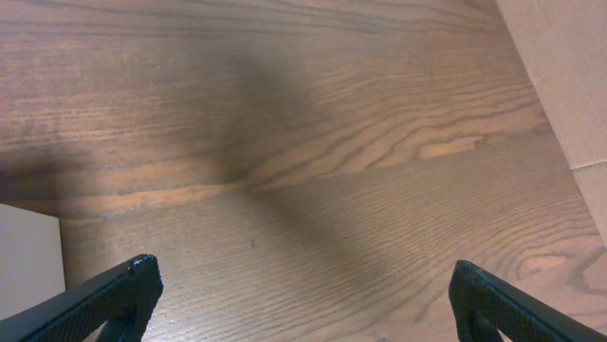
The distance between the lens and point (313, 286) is 31.7 cm.
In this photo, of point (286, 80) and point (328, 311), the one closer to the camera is point (328, 311).
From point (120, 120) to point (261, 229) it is 17.9 cm.
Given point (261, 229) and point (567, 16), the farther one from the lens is point (567, 16).
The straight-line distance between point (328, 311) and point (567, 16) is 55.3 cm.
